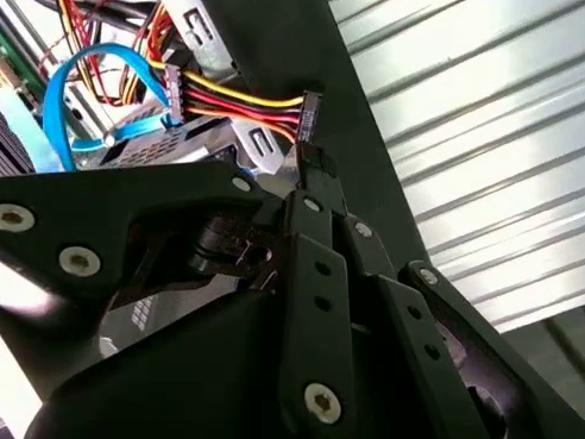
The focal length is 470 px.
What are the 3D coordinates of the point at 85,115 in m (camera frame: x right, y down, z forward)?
(-0.149, -0.074, 0.330)

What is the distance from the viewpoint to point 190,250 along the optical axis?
11.0 cm

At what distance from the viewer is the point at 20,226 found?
0.230 ft

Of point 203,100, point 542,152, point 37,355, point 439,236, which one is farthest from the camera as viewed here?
point 439,236

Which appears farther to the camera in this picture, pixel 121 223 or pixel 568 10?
pixel 568 10

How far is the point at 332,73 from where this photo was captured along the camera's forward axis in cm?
16.1

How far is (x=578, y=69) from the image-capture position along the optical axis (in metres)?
0.344

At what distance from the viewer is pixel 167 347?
0.070m

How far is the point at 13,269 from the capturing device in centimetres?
6.4

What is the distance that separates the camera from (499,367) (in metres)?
0.104

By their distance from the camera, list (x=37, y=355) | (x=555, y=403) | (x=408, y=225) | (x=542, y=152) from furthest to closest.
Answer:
(x=542, y=152), (x=408, y=225), (x=555, y=403), (x=37, y=355)

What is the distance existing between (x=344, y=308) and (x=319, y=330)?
10mm

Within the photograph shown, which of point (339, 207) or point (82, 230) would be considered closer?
point (82, 230)

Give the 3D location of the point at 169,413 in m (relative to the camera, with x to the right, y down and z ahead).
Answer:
(-0.016, 0.025, 0.062)

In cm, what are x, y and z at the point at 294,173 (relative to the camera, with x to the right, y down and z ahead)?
(0.0, -1.4, 14.6)

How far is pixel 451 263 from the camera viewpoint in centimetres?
43.8

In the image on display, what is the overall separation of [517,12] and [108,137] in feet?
0.922

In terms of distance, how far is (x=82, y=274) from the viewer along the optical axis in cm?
6.9

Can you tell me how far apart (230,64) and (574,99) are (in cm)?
30.7

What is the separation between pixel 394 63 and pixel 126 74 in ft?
0.609

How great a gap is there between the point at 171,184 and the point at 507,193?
0.364m

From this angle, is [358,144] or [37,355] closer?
[37,355]

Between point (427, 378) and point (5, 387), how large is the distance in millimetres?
65
